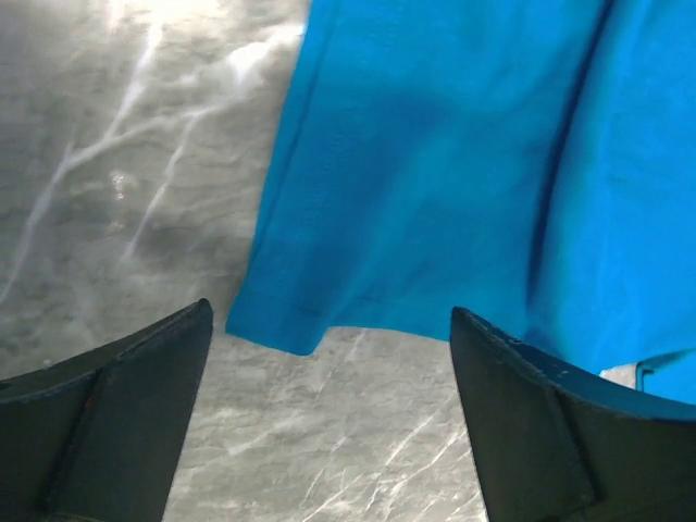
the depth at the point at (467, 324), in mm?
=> I'd estimate 129 millimeters.
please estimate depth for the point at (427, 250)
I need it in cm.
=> Its depth is about 18.5 centimeters.
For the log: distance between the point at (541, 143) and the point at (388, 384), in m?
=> About 0.132 meters apart.
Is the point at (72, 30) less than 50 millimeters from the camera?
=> no
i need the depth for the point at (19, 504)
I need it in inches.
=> Somewhere near 2.6 inches.
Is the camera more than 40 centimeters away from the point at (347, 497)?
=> no
